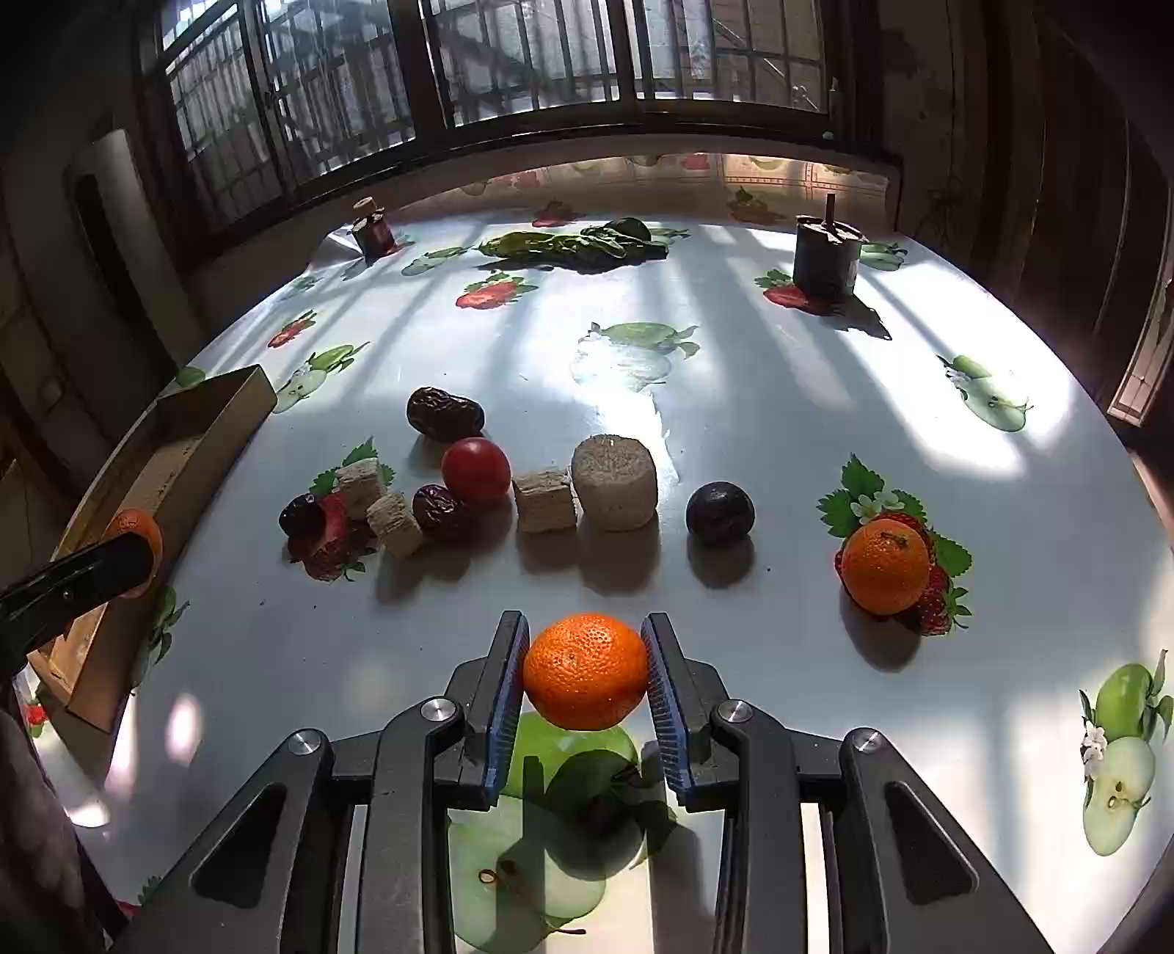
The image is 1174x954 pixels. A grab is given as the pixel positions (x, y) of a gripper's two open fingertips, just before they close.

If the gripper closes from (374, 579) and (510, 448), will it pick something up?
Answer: Yes

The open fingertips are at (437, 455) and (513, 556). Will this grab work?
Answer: Yes

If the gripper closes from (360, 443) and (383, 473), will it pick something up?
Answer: No

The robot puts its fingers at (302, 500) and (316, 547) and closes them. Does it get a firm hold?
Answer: Yes

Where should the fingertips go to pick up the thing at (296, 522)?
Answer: [[300, 561], [313, 488]]

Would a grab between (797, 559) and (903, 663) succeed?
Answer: No

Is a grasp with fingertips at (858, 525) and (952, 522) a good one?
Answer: No

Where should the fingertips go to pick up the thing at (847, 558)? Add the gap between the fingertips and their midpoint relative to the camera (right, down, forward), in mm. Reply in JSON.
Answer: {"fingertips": [[821, 534], [927, 626]], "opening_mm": 58, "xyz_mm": [112, 27, 143]}

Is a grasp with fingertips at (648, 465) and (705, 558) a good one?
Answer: No

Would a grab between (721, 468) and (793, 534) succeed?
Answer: No

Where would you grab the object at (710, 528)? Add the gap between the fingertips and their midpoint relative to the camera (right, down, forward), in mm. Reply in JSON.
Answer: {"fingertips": [[700, 481], [737, 572]], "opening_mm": 47, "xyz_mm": [55, 6, 173]}

